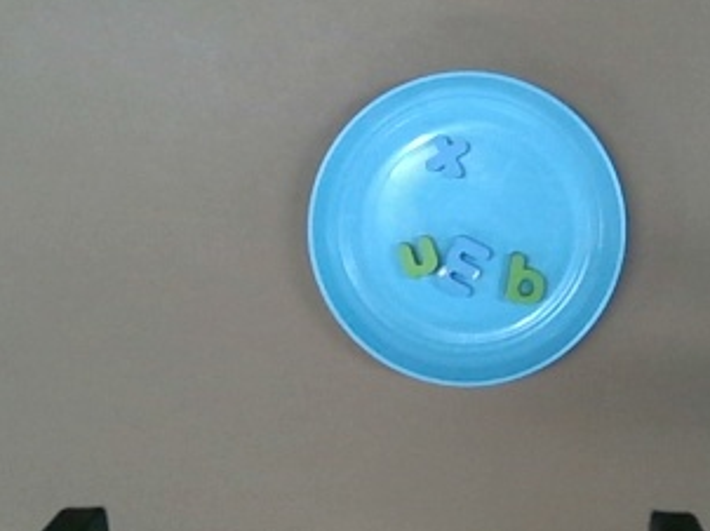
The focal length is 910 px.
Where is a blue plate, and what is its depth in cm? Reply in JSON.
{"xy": [565, 170], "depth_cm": 58.5}
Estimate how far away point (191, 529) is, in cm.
62.7
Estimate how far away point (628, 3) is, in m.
0.58
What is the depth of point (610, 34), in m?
0.58
